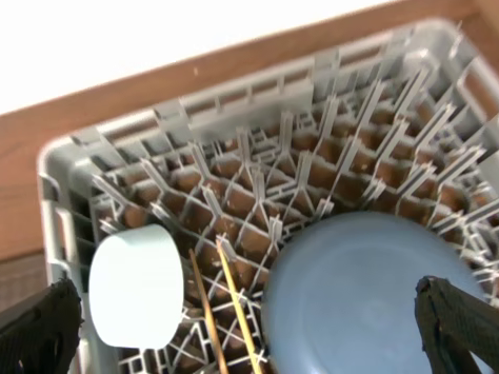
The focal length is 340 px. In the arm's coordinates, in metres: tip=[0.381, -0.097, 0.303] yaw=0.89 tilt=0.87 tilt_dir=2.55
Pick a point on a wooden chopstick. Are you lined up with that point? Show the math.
Wooden chopstick: at (193, 256)
Spot straight below the gripper: (265, 332)
Error right in the picture ~ -0.082 m
Error up in the picture ~ 0.080 m
Picture right, in the arm's axes = (cos(yaw), sin(yaw)) = (cos(0.89), sin(0.89)) = (0.629, 0.777)
Picture up, in the arm's axes = (-sin(yaw), cos(yaw)) = (-0.777, 0.629)
Move = error right * picture right + error up * picture up = -0.082 * (0.629, 0.777) + 0.080 * (-0.777, 0.629) = (-0.114, -0.013) m
Goal = tip + move = (0.381, -0.097) + (-0.114, -0.013) = (0.267, -0.110) m
Distance to move = sqrt((-0.114)**2 + (-0.013)**2) = 0.115 m
Lined up (within 0.02 m)? 0.115 >= 0.02, so no
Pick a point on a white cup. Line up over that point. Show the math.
White cup: at (136, 280)
Spot straight below the gripper: (265, 332)
Error right in the picture ~ -0.108 m
Error up in the picture ~ 0.038 m
Picture right, in the arm's axes = (cos(yaw), sin(yaw)) = (cos(0.89), sin(0.89)) = (0.629, 0.777)
Picture up, in the arm's axes = (-sin(yaw), cos(yaw)) = (-0.777, 0.629)
Move = error right * picture right + error up * picture up = -0.108 * (0.629, 0.777) + 0.038 * (-0.777, 0.629) = (-0.097, -0.060) m
Goal = tip + move = (0.381, -0.097) + (-0.097, -0.060) = (0.284, -0.157) m
Distance to move = sqrt((-0.097)**2 + (-0.060)**2) = 0.114 m
Lined up to begin with (within 0.02 m)? 0.114 >= 0.02, so no
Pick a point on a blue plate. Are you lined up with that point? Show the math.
Blue plate: at (350, 269)
Spot straight below the gripper: (265, 332)
Error right in the picture ~ 0.073 m
Error up in the picture ~ 0.049 m
Picture right, in the arm's axes = (cos(yaw), sin(yaw)) = (cos(0.89), sin(0.89)) = (0.629, 0.777)
Picture up, in the arm's axes = (-sin(yaw), cos(yaw)) = (-0.777, 0.629)
Move = error right * picture right + error up * picture up = 0.073 * (0.629, 0.777) + 0.049 * (-0.777, 0.629) = (0.008, 0.088) m
Goal = tip + move = (0.381, -0.097) + (0.008, 0.088) = (0.389, -0.009) m
Distance to move = sqrt(0.008**2 + 0.088**2) = 0.088 m
Lined up (within 0.02 m)? 0.088 >= 0.02, so no
